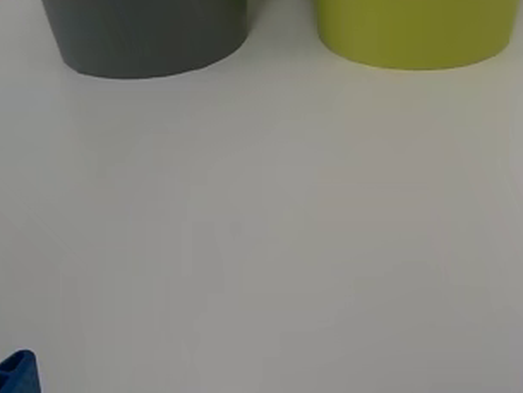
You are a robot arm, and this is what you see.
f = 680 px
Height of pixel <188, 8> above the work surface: 5.0 cm
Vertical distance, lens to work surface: 21.4 cm
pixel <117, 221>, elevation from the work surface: 0.0 cm
